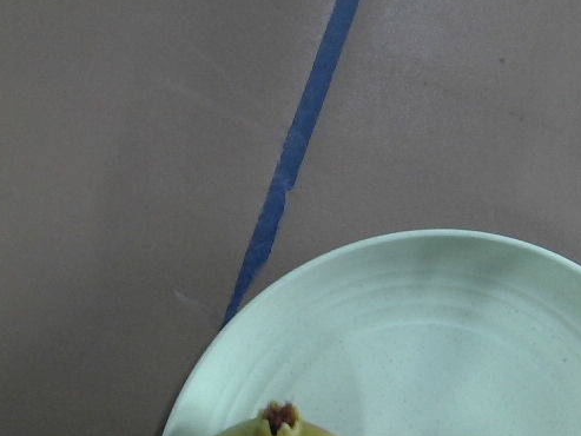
What's the camera depth reading for the spot at pixel (451, 167) in meters?
0.265 m
How far away from the viewer does the spot at pixel (189, 119) sit in meters?
0.263 m
Estimate the true distance between the spot at pixel (302, 404) and the spot at pixel (217, 246). Answer in meters.
0.082 m
Camera-to-spot at pixel (467, 229) range in meters?
0.262 m
What depth would a depth sensor at the camera report for the spot at pixel (217, 246) in meters?
0.258 m
does the spot at pixel (499, 189) sit further than 0.16 m away from the lens
yep
In this picture, how far from the camera is the spot at pixel (302, 404) in meters?
0.242 m
